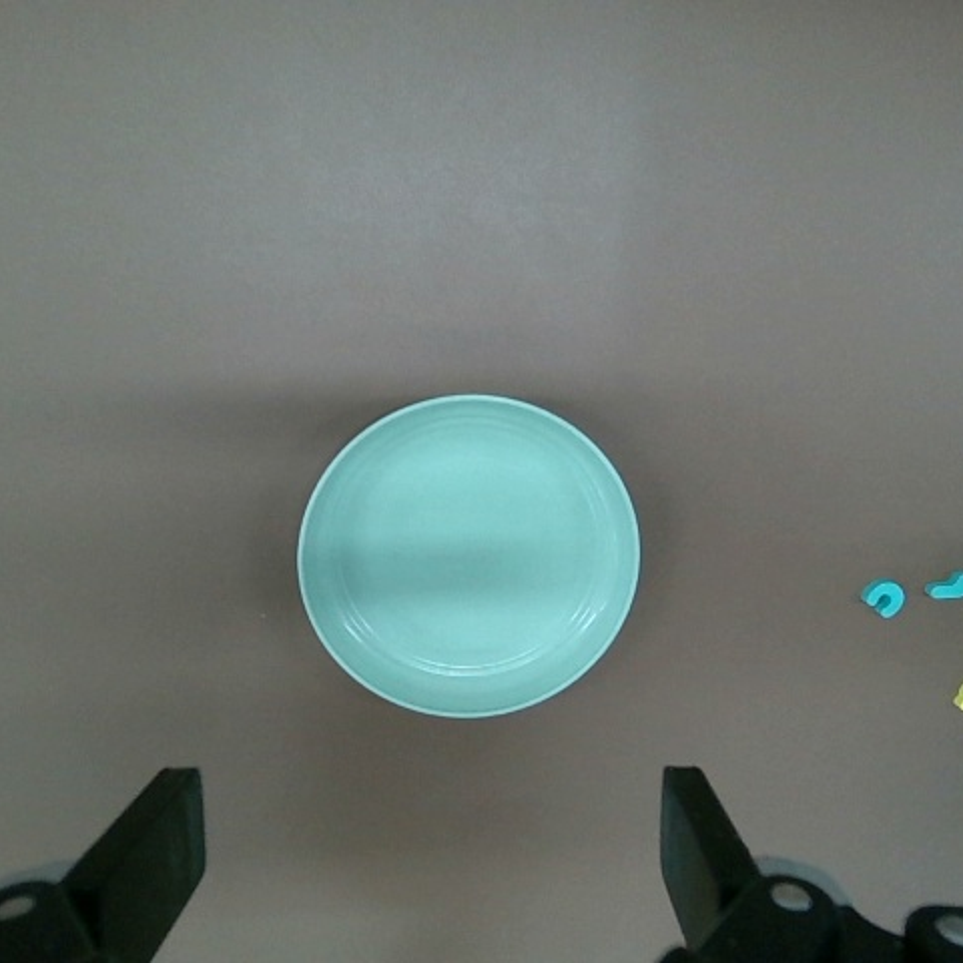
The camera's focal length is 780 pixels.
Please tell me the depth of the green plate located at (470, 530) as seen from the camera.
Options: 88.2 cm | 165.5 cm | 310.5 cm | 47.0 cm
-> 47.0 cm
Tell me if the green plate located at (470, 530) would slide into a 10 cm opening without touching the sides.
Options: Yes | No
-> No
